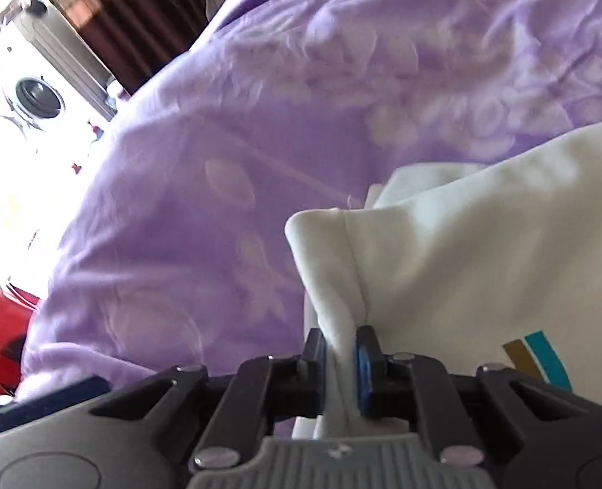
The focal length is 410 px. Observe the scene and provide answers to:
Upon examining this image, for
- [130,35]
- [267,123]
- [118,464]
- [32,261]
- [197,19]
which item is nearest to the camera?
[118,464]

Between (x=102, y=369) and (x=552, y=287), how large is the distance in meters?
0.236

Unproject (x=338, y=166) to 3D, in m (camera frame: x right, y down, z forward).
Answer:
(0.022, -0.047, 0.249)

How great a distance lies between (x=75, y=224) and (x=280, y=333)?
19.8 centimetres

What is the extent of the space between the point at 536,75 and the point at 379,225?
6.44 inches

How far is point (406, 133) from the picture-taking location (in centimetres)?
24.2

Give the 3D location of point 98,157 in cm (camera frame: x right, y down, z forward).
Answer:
(-17.8, -7.4, 32.6)

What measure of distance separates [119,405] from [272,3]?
0.398 m

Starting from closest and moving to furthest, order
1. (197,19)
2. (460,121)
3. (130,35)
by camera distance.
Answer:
1. (460,121)
2. (130,35)
3. (197,19)

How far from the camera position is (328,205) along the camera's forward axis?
0.241 meters

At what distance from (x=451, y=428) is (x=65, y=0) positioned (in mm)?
1403

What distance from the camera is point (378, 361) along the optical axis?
0.098m

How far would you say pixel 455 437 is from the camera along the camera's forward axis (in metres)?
0.060

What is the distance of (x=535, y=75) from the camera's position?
0.213 m

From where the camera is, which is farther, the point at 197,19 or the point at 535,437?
the point at 197,19

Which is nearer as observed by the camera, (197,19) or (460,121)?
(460,121)

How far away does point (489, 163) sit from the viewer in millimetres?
210

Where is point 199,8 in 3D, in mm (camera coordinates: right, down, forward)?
(-421, -923, 1415)

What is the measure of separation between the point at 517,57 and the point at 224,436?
27.0cm

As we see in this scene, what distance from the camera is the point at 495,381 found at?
0.079 m

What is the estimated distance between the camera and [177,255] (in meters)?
0.244

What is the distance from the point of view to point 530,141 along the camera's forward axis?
20.1 centimetres

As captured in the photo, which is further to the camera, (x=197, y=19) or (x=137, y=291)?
(x=197, y=19)
